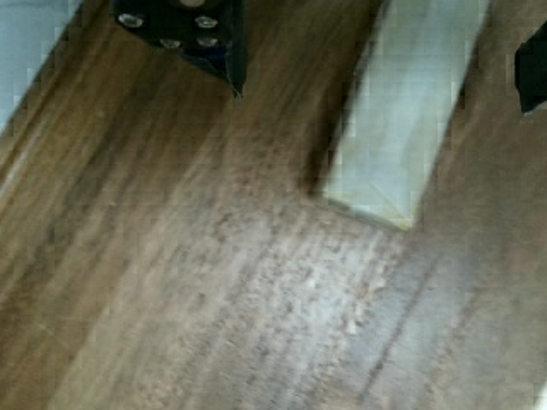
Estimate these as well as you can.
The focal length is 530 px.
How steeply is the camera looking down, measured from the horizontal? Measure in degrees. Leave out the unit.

87

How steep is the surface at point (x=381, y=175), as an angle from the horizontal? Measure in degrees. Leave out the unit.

5

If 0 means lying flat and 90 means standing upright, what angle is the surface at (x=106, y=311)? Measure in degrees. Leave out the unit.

0

